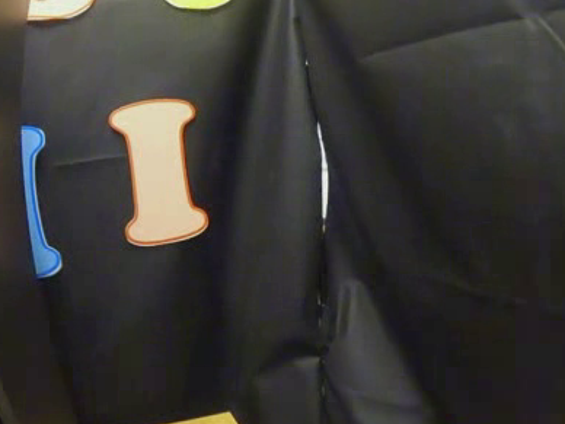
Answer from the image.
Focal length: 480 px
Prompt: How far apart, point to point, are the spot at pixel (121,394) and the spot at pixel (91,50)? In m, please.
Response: Roughly 0.649 m in a straight line.

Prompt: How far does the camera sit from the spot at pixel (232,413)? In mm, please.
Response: Around 790 mm.

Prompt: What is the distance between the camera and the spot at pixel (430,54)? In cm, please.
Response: Roughly 51.5 cm from the viewpoint.

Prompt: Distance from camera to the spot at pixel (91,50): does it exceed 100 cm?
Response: no

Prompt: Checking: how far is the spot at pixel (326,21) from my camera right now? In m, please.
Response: Around 0.690 m.

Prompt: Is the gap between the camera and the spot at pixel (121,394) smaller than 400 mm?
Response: no

